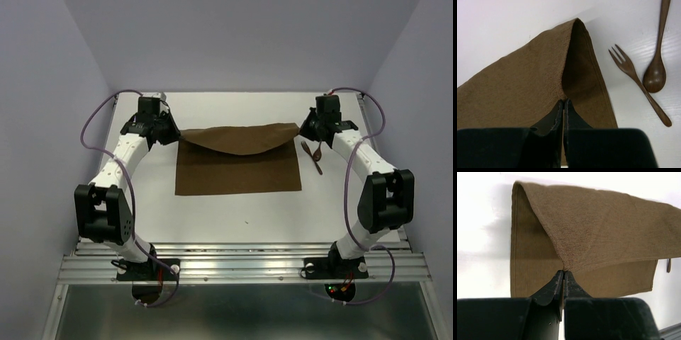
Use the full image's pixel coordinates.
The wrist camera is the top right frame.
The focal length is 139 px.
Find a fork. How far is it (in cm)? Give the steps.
Pixel: (639, 83)
Endpoints: (611, 47), (671, 121)
Span in pixels = √((671 − 611)² + (121 − 47)²) = 95 px
Physical span ≈ 16.0 cm
Depth = focal length × physical span / span in pixels = 139 × 16.0 / 95 = 23.4 cm
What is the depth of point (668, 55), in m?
0.22
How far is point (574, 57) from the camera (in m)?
0.25
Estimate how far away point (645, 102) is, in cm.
24.0
